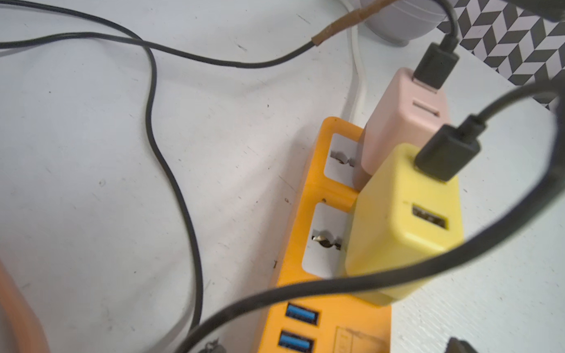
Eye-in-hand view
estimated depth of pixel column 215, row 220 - 16 cm.
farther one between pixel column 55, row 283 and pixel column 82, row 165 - Pixel column 82, row 165.
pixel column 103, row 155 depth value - 16 cm.
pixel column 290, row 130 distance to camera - 21 cm.
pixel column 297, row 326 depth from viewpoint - 11 cm.
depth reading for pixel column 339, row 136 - 17 cm.
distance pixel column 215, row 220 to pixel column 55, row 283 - 7 cm.
